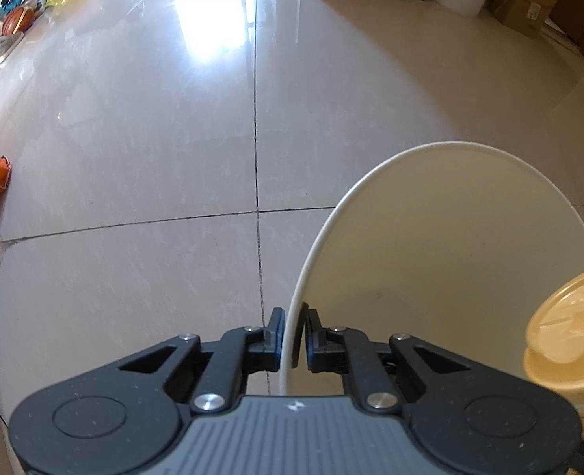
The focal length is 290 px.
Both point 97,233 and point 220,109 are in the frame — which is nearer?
point 97,233

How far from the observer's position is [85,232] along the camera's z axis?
401 millimetres

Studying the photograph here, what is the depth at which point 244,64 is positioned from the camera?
54.7cm

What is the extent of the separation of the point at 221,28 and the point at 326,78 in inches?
13.38

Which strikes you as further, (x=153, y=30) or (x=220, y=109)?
(x=153, y=30)

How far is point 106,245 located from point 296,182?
32.0 cm

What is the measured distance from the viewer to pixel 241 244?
0.409 meters

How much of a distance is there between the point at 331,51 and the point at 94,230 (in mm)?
617

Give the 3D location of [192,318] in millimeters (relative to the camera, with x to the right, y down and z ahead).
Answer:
(-136, 110, 369)

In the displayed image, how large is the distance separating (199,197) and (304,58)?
39.7 cm

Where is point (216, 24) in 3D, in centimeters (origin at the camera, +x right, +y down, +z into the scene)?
(-20.6, -57.2, 61.2)

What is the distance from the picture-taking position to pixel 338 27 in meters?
0.619

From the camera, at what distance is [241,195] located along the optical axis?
0.436 meters

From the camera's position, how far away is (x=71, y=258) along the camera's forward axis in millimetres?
384

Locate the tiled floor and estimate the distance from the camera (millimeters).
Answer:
(142, 158), 455 millimeters

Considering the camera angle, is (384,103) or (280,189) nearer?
(280,189)

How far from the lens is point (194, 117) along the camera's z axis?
0.490 m

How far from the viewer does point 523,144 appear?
525mm
